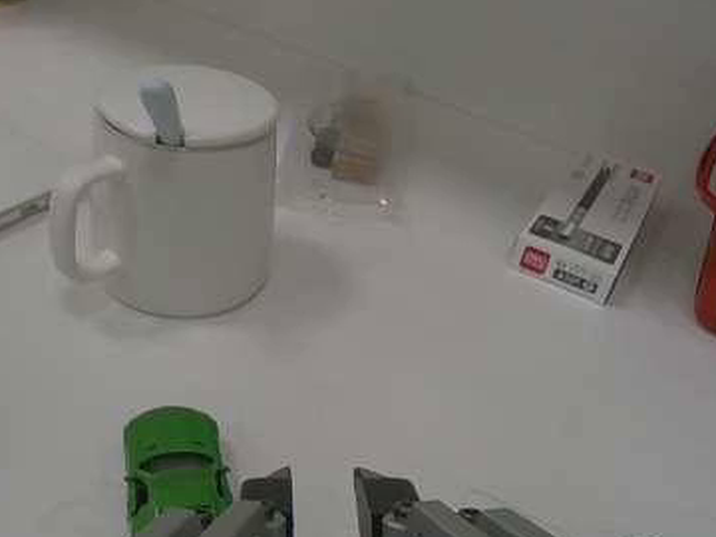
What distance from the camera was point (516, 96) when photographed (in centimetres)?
62.0

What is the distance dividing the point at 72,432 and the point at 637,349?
29.0 centimetres

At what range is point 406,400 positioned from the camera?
0.36 meters

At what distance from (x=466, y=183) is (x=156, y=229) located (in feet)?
0.85

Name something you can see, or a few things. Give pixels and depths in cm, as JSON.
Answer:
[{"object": "white mug", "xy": [179, 191], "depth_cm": 34.2}]

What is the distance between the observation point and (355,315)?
1.336ft

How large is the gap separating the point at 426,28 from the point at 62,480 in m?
0.47

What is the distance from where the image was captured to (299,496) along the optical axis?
30.5cm

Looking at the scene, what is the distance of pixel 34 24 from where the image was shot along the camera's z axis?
0.67 meters

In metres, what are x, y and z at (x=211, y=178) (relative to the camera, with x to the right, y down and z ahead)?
(-0.065, -0.040, 0.344)

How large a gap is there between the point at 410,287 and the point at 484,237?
0.259ft

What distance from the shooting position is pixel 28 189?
16.99 inches

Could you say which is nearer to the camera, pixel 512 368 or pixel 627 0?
pixel 512 368

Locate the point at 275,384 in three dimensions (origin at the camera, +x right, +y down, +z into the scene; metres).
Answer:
(-0.038, 0.054, 0.354)

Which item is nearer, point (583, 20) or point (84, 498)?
point (84, 498)

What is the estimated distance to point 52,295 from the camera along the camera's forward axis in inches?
14.89

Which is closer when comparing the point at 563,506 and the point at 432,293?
the point at 563,506

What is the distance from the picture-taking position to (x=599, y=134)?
0.60 meters
